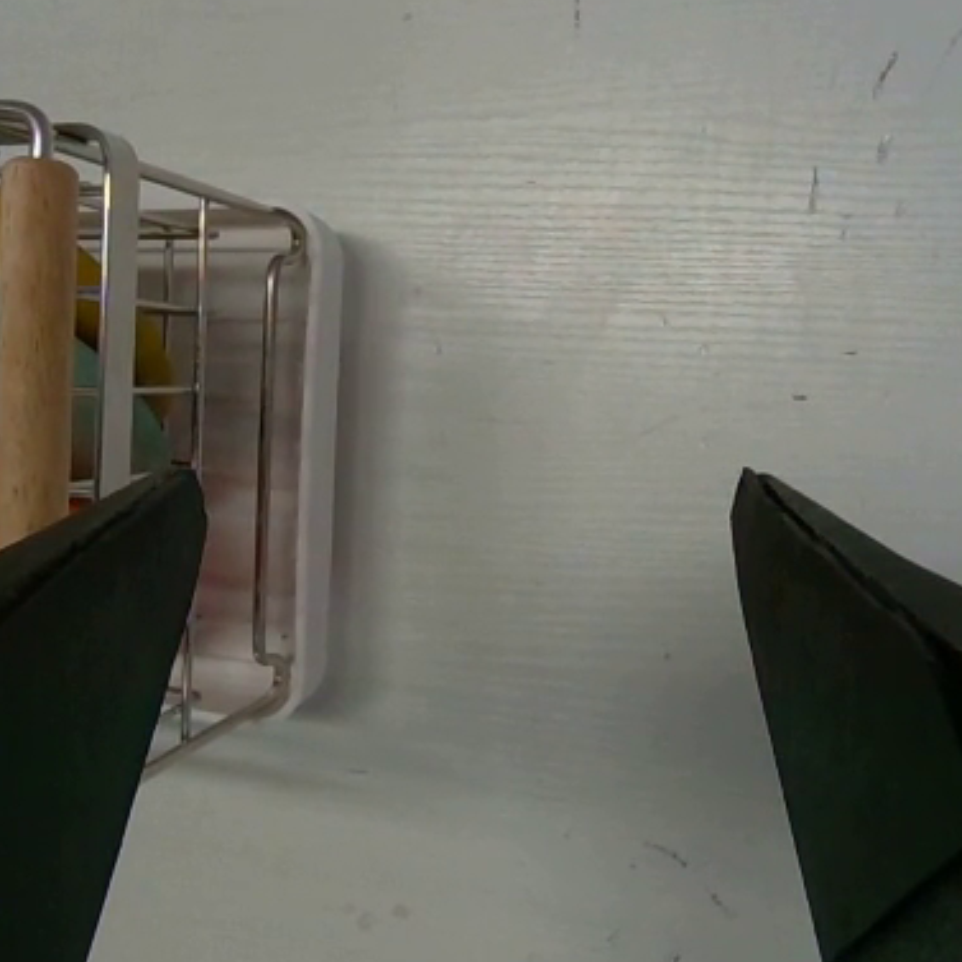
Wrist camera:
To move the dish rack at (238, 276) toward the frame edge it is already nearest, should the wrist yaw left or right?
Answer:
right
Which direction, left or right, would you tug the wooden handle to get it farther from the middle of the image?
Answer:
left
Sideways bump of the wooden handle with the gripper: leading edge is right or left, camera view?
Answer:
left
